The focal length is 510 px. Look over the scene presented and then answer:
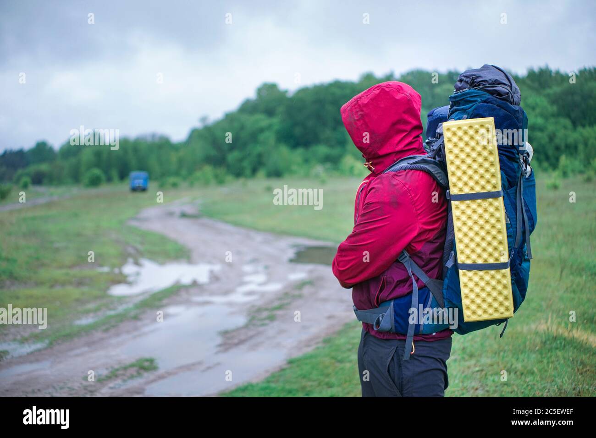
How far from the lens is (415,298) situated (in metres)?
2.58

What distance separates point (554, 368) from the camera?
172 inches

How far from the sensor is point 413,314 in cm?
259

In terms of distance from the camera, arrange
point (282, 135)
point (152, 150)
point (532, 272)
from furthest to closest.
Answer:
point (152, 150), point (282, 135), point (532, 272)

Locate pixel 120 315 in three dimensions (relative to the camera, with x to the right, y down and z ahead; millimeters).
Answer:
(-2838, 1542, 8227)

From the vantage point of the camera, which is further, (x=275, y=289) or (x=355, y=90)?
(x=355, y=90)

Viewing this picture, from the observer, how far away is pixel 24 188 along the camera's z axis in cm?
1547

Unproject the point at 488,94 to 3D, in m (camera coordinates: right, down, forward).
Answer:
(0.97, -0.63, 2.62)

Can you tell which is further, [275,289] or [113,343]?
[275,289]

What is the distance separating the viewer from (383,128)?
2.72 metres

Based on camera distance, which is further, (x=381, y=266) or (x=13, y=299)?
(x=13, y=299)

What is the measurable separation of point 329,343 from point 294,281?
3910 millimetres

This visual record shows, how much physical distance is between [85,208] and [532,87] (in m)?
22.3

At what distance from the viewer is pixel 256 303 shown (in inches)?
354

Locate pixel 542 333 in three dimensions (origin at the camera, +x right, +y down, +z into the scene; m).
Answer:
(2.34, 1.10, 4.93)

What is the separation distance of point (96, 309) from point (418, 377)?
23.5 ft

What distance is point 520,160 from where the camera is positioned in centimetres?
267

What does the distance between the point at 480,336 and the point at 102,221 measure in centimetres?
1695

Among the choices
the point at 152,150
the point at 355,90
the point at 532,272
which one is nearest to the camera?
the point at 532,272

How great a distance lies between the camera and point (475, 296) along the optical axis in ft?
8.50

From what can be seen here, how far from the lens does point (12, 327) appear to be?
24.6ft

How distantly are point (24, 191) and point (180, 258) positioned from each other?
6664 millimetres

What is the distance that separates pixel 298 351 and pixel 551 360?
9.91ft
